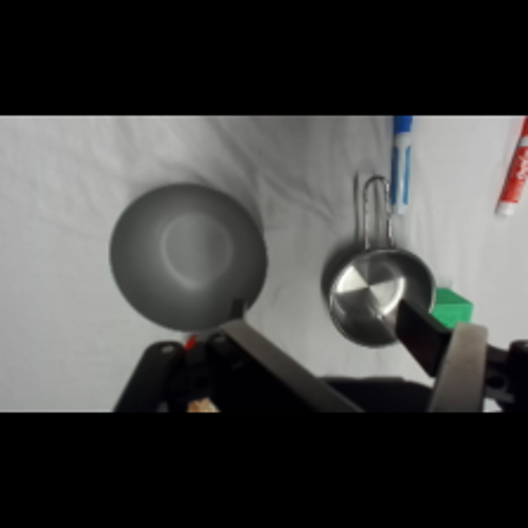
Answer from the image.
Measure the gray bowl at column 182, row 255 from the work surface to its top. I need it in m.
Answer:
about 0.046 metres
